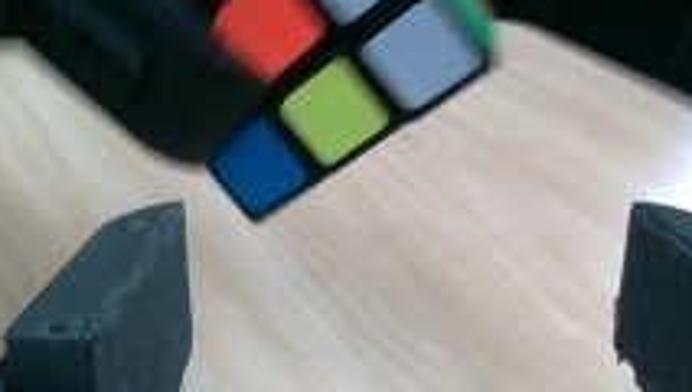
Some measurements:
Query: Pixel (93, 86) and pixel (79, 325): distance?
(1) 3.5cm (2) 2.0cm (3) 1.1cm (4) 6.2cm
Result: 4
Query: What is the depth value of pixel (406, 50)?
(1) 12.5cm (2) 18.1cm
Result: 1
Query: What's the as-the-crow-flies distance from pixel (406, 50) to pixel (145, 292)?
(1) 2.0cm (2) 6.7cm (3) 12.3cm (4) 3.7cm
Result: 2
